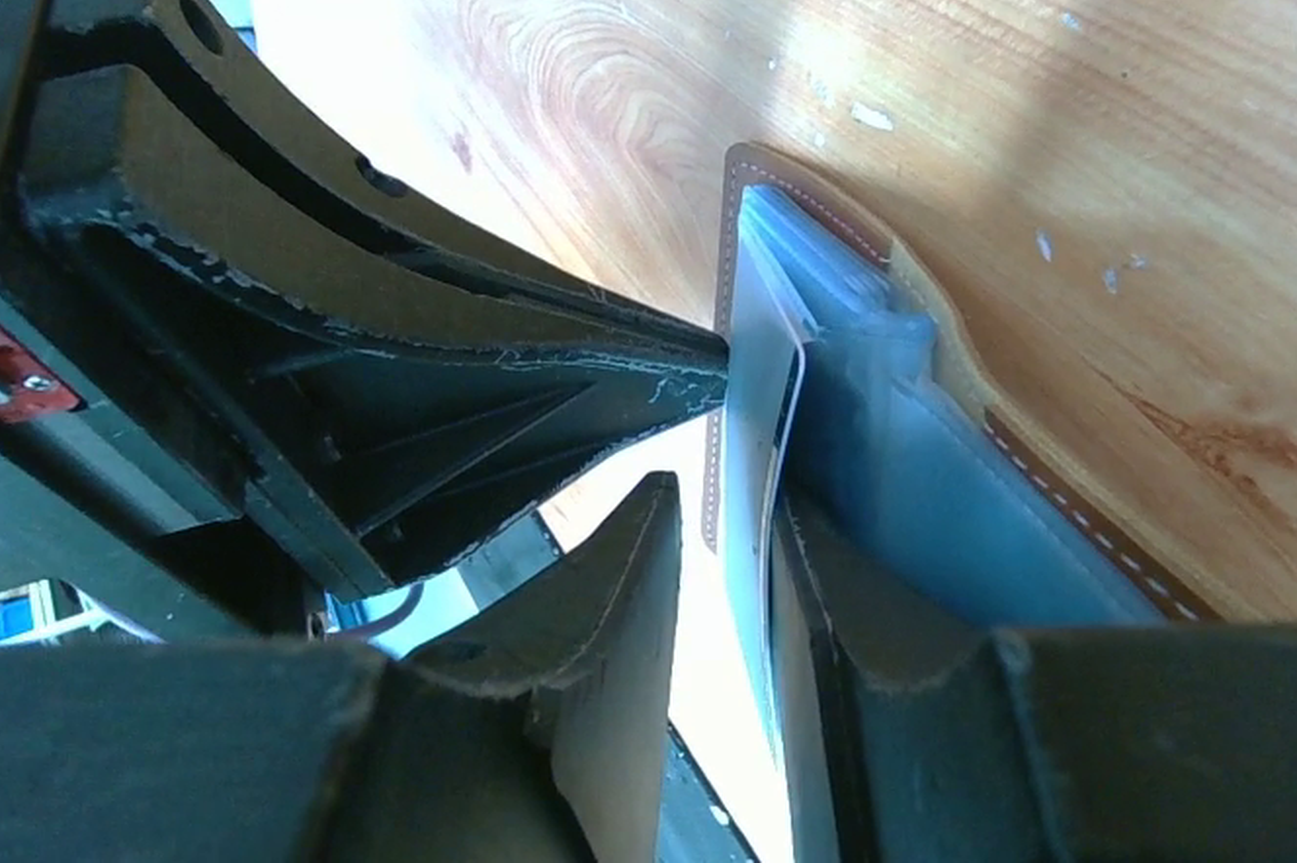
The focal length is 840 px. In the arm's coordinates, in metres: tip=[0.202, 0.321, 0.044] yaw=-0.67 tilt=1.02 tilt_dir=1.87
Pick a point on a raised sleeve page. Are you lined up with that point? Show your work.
Raised sleeve page: at (754, 385)
Going straight down, the gripper lands at: (837, 442)
Gap right in the picture ≈ -0.002 m
Gap up in the picture ≈ 0.016 m
Picture right, in the arm's axes = (cos(yaw), sin(yaw)) = (cos(-0.67), sin(-0.67)) = (0.784, -0.621)
Picture up, in the arm's axes = (-sin(yaw), cos(yaw)) = (0.621, 0.784)
Move = gap right × picture right + gap up × picture up = -0.002 × (0.784, -0.621) + 0.016 × (0.621, 0.784) = (0.008, 0.014) m
New position = tip + move = (0.202, 0.321) + (0.008, 0.014) = (0.210, 0.335) m
Length of the move = √(0.008² + 0.014²) = 0.016 m
Lined up (within 0.02 m)? 0.016 < 0.02, so yes
